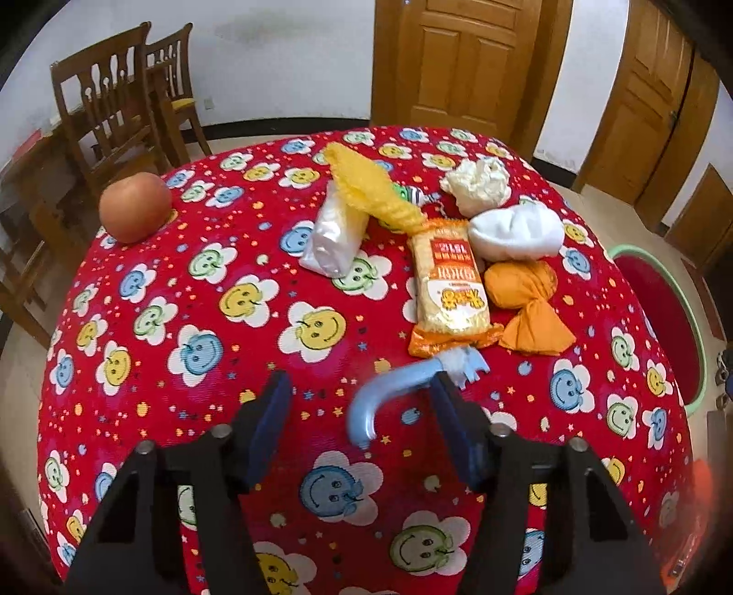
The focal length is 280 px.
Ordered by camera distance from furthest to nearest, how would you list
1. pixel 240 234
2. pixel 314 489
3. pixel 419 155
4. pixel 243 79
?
pixel 243 79 > pixel 419 155 > pixel 240 234 > pixel 314 489

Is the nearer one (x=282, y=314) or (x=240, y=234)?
(x=282, y=314)

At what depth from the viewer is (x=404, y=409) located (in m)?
0.13

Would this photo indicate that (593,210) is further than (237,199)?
Yes

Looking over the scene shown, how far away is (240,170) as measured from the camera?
258 mm

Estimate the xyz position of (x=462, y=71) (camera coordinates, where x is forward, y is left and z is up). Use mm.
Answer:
(1135, -570, 1337)

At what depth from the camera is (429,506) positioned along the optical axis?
0.10m

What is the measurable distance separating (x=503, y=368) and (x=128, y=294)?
0.27 meters

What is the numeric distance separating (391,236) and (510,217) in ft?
0.27

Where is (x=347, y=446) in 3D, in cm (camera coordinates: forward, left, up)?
(11.9, 0.7, -6.7)

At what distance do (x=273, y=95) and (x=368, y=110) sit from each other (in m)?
0.60

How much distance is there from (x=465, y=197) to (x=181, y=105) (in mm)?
1519

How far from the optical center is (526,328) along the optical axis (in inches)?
5.52

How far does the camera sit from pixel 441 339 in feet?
0.45

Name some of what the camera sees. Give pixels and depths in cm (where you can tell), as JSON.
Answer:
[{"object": "small white packet", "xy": [332, 238], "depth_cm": 15.4}, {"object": "crumpled tissue", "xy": [479, 183], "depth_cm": 17.2}, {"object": "worktop", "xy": [193, 293], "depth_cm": 16.6}, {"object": "yellow foam net", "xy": [371, 192]}, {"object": "orange knotted bag", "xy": [527, 302], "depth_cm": 14.6}, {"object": "apple", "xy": [135, 206], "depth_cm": 17.6}]

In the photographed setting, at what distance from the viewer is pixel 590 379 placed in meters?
0.13

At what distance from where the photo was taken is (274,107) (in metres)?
1.37

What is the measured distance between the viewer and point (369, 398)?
11.7cm
